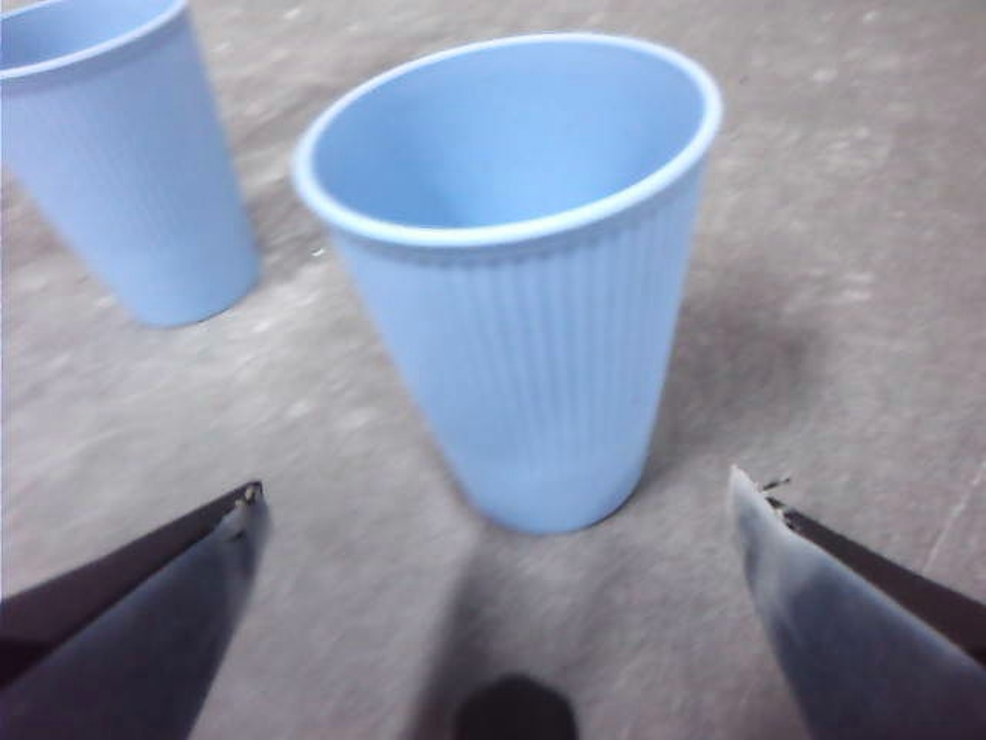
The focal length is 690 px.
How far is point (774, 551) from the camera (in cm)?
9.6
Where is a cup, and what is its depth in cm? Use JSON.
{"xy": [501, 185], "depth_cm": 18.8}
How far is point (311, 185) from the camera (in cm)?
13.1
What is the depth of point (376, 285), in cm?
13.1
